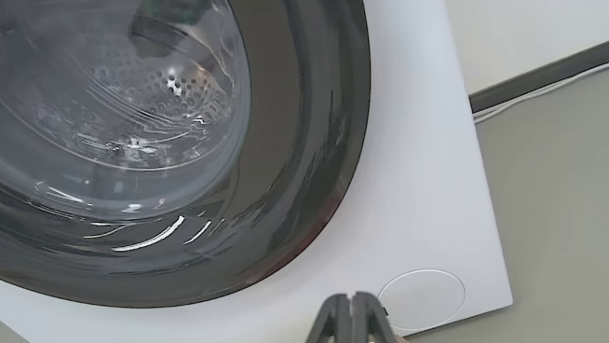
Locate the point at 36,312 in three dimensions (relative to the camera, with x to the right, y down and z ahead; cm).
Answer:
(-32.8, 17.4, 57.2)

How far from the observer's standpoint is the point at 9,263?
490 mm

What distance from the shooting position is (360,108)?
38.4 cm

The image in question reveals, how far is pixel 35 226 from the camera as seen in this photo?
1.595ft

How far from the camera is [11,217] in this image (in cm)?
48.1

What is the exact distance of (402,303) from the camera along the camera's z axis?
0.554 m

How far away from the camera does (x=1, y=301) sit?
0.561 meters

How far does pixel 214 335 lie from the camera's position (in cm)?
58.8

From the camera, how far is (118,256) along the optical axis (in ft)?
1.602

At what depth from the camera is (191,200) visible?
0.460 m
